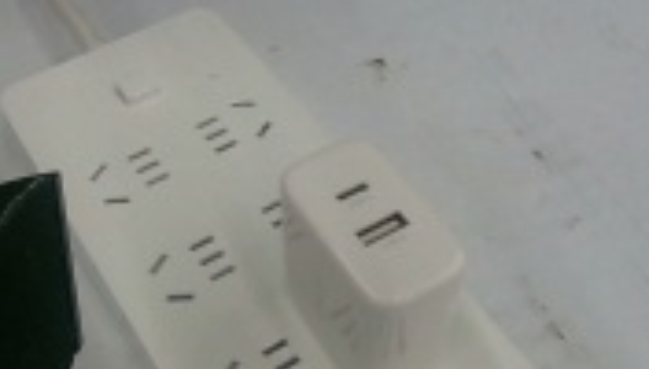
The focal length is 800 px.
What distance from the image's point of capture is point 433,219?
0.628 feet

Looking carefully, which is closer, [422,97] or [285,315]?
[285,315]

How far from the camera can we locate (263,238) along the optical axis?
0.792ft

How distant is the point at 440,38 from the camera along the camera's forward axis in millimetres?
343

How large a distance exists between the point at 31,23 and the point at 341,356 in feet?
0.720

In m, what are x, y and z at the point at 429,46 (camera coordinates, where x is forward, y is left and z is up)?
(0.340, -0.043, 0.056)

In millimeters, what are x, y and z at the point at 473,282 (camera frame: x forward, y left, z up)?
(267, -50, -33)

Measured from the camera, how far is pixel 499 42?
1.124 ft

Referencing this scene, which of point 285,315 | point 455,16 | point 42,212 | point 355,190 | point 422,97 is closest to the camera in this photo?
point 42,212

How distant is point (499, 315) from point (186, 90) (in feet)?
0.428

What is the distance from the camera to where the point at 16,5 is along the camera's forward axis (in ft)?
1.161

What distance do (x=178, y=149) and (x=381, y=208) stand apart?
95 mm

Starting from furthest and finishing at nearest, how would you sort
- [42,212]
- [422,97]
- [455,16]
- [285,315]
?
1. [455,16]
2. [422,97]
3. [285,315]
4. [42,212]

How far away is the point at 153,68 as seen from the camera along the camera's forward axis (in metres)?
0.287

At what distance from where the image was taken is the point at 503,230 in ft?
0.922

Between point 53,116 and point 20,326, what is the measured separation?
0.629ft

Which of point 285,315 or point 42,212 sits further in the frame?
point 285,315

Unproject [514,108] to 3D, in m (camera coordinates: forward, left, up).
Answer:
(0.318, -0.074, 0.029)

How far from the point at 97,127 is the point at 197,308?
8.0 cm

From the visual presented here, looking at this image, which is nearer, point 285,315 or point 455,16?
point 285,315

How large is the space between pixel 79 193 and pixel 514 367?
0.465 ft

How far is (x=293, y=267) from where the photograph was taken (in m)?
0.217

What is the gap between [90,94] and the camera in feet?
0.915
